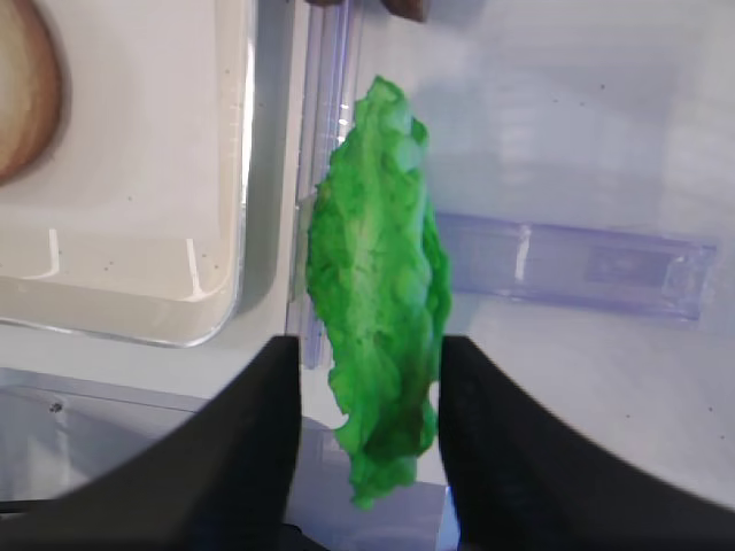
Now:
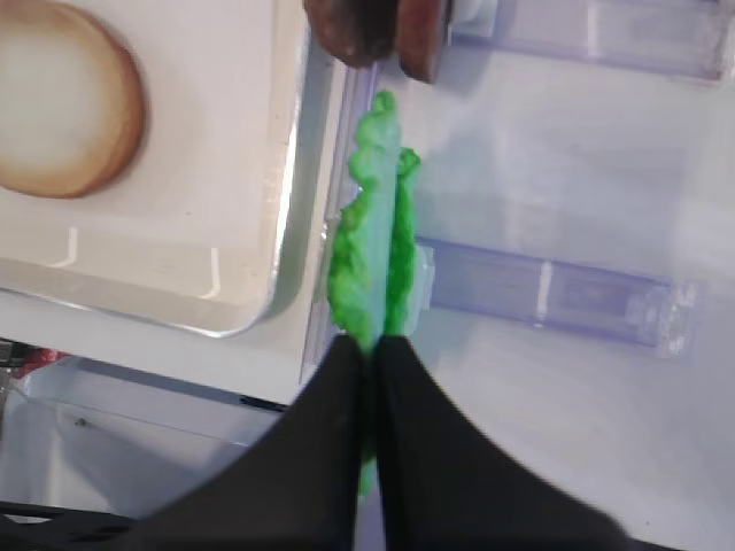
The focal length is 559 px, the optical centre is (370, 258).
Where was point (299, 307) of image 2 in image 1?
[274, 298]
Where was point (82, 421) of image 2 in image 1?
[57, 406]
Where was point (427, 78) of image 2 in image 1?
[418, 16]
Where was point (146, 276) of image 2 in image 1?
[89, 276]
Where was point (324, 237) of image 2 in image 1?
[298, 216]
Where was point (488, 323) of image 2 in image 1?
[501, 304]
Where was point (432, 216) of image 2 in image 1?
[429, 184]
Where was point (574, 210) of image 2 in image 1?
[601, 166]
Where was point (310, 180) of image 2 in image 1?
[276, 149]
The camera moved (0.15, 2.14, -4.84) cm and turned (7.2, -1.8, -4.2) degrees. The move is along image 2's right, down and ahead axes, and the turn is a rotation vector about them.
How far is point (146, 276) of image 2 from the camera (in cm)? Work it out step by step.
Match in image 1: (89, 276)
Lens distortion: small
Without the rotation = (89, 276) rotated by (-7.2, 1.8, 4.2) degrees = (105, 326)
Shift in y = 326 − 276 = 50 px
Pixels from centre = 326 − 258 = 68 px
Depth = (focal length × move down − pixels from centre × move ahead) ÷ shift = (559 × 2.14 − 68 × (-4.84)) ÷ 50 = (1196.26 − (-329.12)) ÷ 50 = 1525.38 ÷ 50 = 30.5 cm
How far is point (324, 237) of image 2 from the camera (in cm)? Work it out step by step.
Match in image 1: (298, 216)
Lens distortion: small
Without the rotation = (298, 216) rotated by (-7.2, 1.8, 4.2) degrees = (317, 282)
Shift in y = 282 − 237 = 45 px
Pixels from centre = 282 − 258 = 24 px
Depth = (focal length × move down − pixels from centre × move ahead) ÷ shift = (559 × 2.14 − 24 × (-4.84)) ÷ 45 = (1196.26 − (-116.16)) ÷ 45 = 1312.42 ÷ 45 = 29.2 cm
